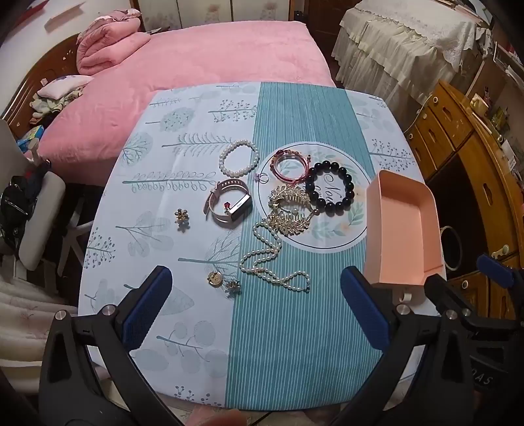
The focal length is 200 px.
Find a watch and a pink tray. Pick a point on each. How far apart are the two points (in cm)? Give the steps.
Watch: at (232, 213), depth ~ 27.3 cm
Pink tray: at (402, 246), depth ~ 26.4 cm
Gap across the image ~ 28.0 cm
Depth gap = 27.3 - 26.4 = 0.9 cm
Distance = sqrt(gap across the image**2 + depth gap**2) = sqrt(28.0**2 + 0.9**2) = 28.0 cm
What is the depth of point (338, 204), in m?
0.290
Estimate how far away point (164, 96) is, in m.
0.457
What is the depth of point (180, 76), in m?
0.748
